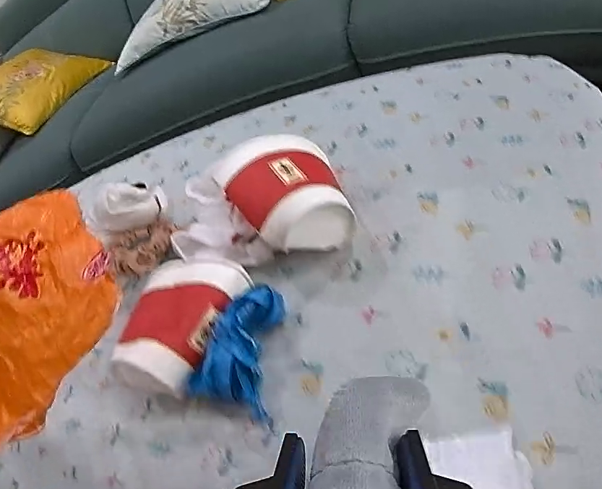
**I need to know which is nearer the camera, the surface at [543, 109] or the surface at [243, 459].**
the surface at [243, 459]

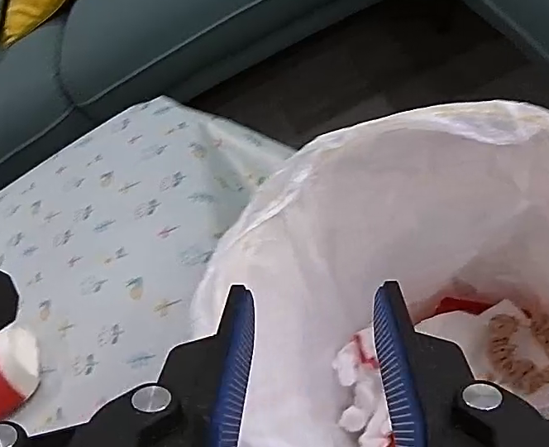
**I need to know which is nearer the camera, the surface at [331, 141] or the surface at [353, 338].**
the surface at [331, 141]

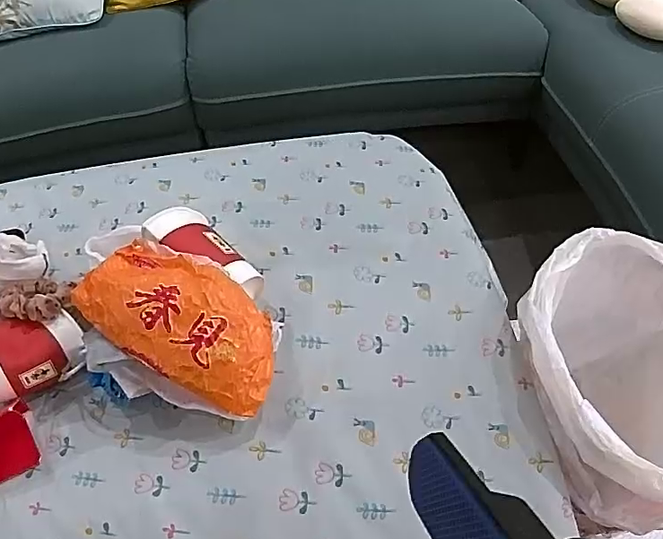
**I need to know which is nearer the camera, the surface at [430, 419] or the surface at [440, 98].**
the surface at [430, 419]

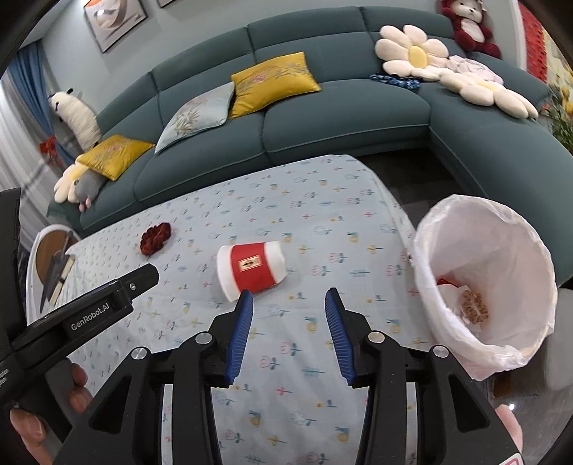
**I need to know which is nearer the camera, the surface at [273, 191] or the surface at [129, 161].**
the surface at [273, 191]

